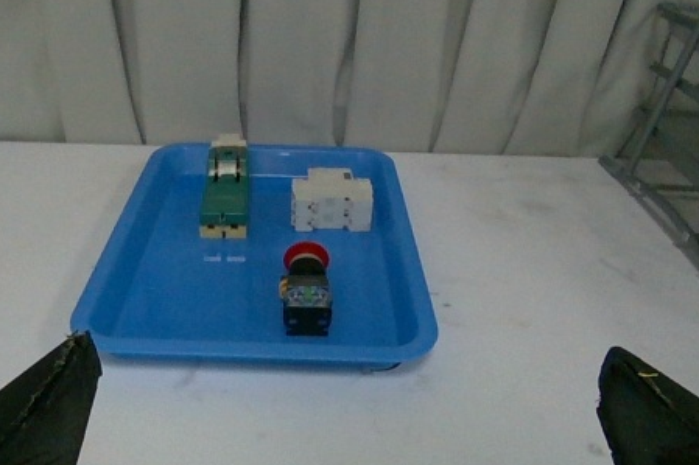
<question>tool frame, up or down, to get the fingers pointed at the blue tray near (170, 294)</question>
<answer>Down.</answer>
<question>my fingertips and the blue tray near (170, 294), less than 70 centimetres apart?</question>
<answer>Yes.</answer>
